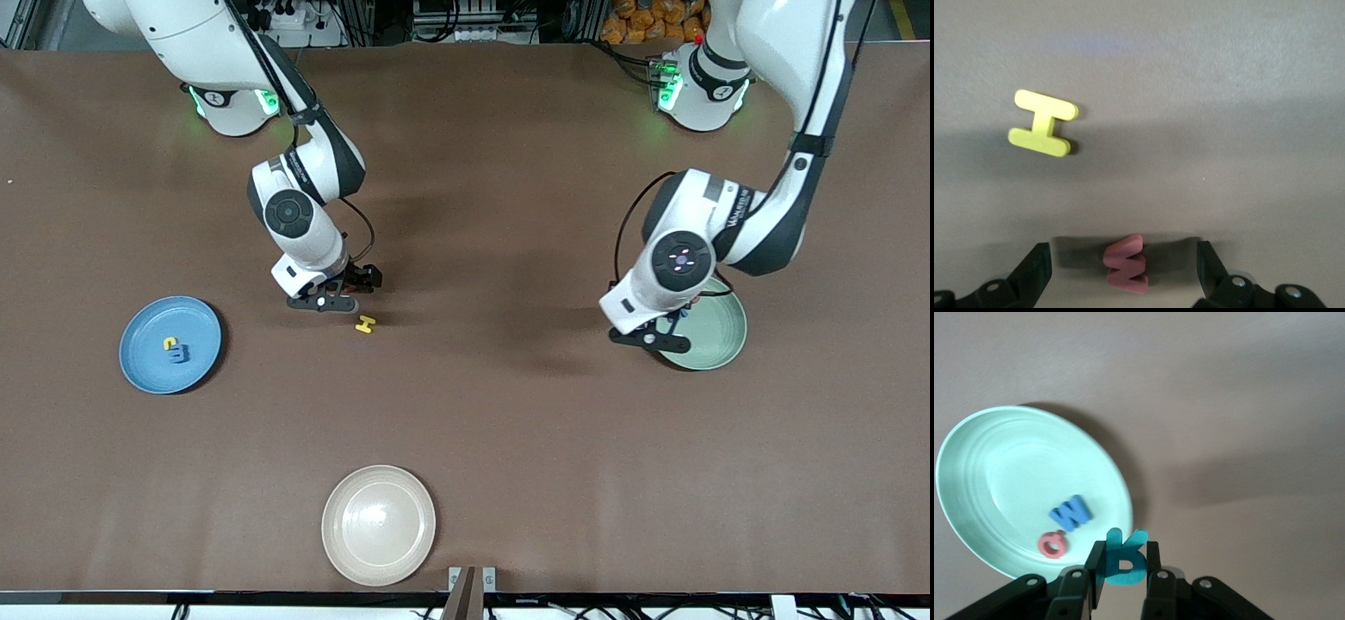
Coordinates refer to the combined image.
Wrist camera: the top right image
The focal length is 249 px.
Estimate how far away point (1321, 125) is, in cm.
13.6
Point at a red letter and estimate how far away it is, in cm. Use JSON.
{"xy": [1127, 263], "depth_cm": 14.4}
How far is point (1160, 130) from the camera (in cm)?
13.8
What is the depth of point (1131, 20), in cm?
12.8
